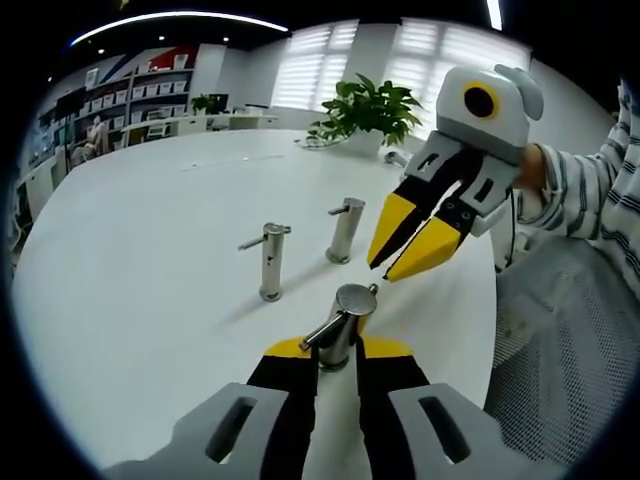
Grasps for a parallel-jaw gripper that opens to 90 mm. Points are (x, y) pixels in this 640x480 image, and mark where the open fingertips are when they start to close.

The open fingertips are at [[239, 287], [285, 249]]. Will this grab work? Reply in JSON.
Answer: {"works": true}

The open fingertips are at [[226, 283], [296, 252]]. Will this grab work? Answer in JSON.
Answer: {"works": true}

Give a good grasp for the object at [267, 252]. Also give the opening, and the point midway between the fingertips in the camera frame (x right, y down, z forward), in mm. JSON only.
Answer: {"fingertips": [[252, 259], [283, 276]], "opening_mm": 27, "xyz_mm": [-46, 16, 140]}

